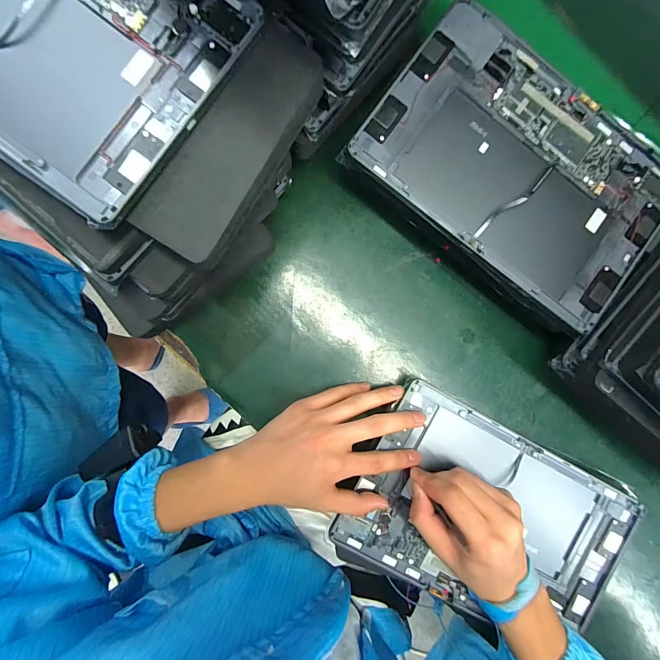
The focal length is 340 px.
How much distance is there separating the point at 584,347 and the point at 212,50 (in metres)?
0.348

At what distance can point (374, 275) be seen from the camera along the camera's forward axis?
340 mm

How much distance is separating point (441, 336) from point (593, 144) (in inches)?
8.06

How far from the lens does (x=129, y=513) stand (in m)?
0.267

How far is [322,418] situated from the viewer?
11.36 inches

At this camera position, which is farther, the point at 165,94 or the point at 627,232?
the point at 627,232

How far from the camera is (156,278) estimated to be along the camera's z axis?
26.4cm

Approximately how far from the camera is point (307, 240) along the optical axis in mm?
339

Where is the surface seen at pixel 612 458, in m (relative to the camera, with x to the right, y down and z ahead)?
(0.294, 0.134, 0.334)

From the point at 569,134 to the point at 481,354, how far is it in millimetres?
201

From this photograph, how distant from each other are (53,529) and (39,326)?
181mm

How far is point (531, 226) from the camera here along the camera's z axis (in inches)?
11.40

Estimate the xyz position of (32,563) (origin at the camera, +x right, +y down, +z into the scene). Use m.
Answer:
(-0.220, 0.174, 0.247)

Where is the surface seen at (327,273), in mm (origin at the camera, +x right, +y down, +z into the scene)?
(-2, -54, 338)

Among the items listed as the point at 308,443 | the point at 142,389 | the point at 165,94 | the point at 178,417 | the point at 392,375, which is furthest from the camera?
the point at 178,417

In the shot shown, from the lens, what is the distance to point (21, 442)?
282 millimetres

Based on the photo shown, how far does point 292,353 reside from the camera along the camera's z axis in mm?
332

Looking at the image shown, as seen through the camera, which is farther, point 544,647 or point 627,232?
point 627,232

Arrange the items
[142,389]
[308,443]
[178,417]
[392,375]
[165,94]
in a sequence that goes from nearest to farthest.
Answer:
1. [165,94]
2. [308,443]
3. [392,375]
4. [142,389]
5. [178,417]

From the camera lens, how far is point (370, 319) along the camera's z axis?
336 mm

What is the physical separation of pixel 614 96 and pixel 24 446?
26.33 inches

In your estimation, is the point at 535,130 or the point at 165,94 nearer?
the point at 165,94

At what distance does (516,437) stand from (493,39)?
34.2 cm
